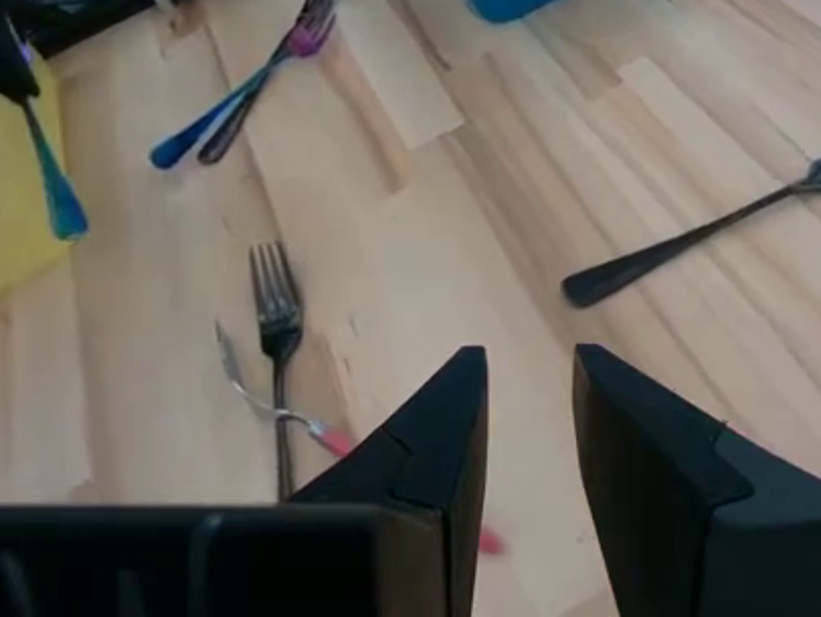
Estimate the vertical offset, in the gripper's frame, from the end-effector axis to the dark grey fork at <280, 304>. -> Down: 3.9 inches.
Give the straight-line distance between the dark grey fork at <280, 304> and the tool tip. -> 11.3 inches.
